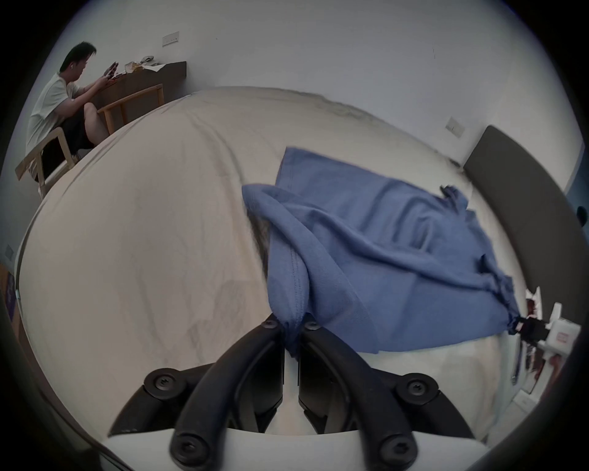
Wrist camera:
- Is the point at (443, 172) nearer than 100 cm to the camera or not? Reply YES or NO.
= YES
- I'm wondering how far the point at (443, 172) is from the point at (183, 344). [centimeters] Leave out the unit.
= 104.6
- what is distance of the point at (256, 155) to the camera
[centimeters] Leave out the unit.
= 30.8
